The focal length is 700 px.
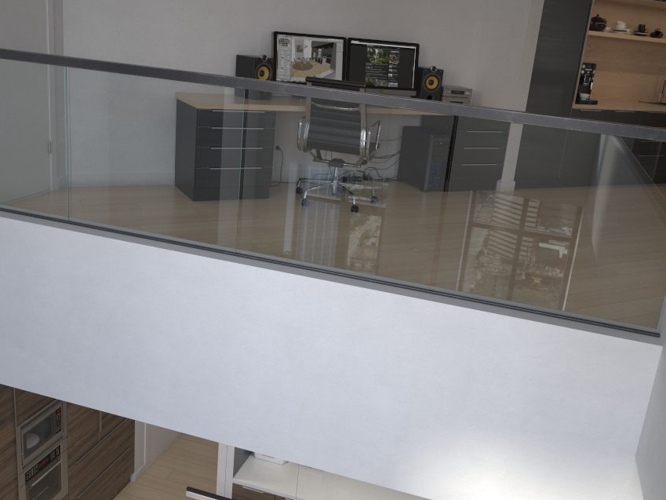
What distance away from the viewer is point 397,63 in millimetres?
6193

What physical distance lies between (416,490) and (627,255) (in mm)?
1558

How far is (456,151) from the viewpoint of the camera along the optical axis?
10.2 ft

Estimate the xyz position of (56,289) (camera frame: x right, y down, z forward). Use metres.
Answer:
(-1.53, 0.22, 3.87)

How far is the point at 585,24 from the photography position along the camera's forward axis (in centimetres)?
651

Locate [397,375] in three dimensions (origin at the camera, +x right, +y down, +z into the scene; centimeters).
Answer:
(31, 61, 340)

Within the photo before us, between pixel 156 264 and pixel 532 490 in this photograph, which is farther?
pixel 156 264

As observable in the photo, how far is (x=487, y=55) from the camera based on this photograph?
6676 millimetres

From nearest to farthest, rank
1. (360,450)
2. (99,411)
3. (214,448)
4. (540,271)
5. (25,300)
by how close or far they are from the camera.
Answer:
1. (540,271)
2. (360,450)
3. (25,300)
4. (99,411)
5. (214,448)

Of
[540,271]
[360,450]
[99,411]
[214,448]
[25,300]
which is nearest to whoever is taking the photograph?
[540,271]

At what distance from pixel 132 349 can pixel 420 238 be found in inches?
67.4

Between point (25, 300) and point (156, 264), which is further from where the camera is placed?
point (25, 300)

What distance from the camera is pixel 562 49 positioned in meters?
6.47

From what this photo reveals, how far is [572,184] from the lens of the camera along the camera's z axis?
3.01m

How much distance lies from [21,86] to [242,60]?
7.08 feet

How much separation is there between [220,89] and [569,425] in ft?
7.49

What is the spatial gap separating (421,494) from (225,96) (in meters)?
2.21

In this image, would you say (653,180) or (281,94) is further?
(281,94)

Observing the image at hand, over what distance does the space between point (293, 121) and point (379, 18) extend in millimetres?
3242

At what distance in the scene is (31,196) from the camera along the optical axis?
3.87 m

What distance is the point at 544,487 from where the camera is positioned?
3331mm

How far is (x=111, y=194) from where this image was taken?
12.2 ft

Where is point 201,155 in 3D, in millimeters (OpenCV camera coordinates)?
(-660, -479, 3494)
